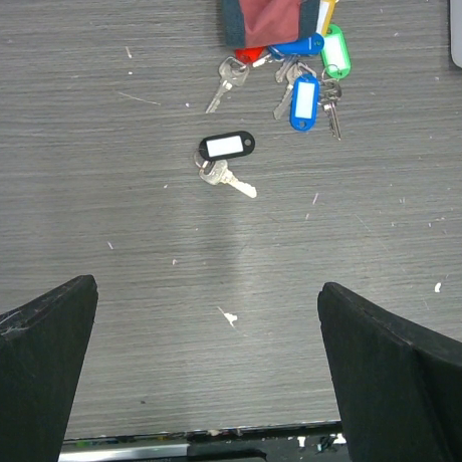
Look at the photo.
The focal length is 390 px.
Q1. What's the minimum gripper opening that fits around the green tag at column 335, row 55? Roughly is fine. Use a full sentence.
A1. The green tag at column 335, row 55 has a width of 1 in.

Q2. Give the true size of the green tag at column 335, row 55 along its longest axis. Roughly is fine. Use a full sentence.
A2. The span of the green tag at column 335, row 55 along its longest direction is 2 in.

